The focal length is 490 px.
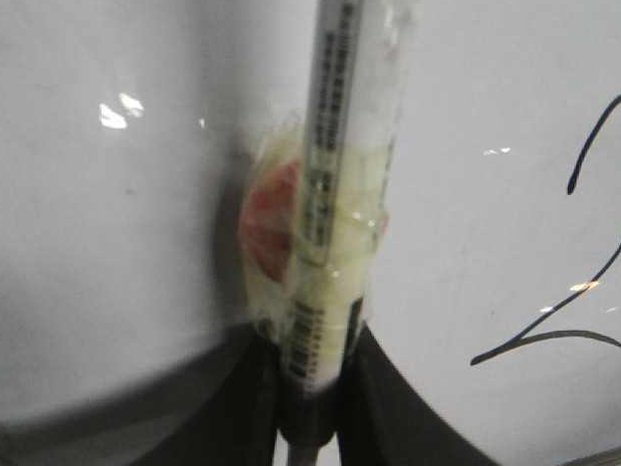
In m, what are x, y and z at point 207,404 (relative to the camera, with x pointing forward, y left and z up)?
(0.078, 0.016, -0.027)

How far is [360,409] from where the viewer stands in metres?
0.083

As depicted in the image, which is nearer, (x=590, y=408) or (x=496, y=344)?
(x=496, y=344)

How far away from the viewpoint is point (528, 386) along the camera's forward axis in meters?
0.186

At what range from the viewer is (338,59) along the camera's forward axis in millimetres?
71

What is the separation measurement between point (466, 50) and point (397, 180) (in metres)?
0.037

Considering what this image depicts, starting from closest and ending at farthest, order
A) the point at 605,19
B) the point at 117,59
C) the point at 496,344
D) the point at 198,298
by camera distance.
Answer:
the point at 117,59
the point at 198,298
the point at 605,19
the point at 496,344

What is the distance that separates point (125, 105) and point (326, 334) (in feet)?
0.190

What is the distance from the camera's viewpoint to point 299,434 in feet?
0.333

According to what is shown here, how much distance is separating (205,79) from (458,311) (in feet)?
0.341

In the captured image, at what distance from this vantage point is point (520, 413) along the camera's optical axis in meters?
0.190

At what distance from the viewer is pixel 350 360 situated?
0.094 metres

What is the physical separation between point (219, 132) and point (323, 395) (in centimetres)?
5.8

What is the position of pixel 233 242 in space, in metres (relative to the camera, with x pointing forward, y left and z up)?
(0.114, 0.018, -0.002)

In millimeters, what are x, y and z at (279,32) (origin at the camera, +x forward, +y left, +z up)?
(102, 7, 42)

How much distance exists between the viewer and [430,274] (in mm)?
144

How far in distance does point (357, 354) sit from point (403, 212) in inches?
1.94

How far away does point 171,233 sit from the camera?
4.20 inches

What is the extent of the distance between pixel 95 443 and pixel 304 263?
70 mm

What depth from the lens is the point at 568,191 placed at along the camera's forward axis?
0.159 m

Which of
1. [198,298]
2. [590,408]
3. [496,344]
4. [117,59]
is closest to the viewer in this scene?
[117,59]

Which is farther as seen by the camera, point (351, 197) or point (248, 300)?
point (248, 300)

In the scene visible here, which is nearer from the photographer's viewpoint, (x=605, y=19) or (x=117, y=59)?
(x=117, y=59)
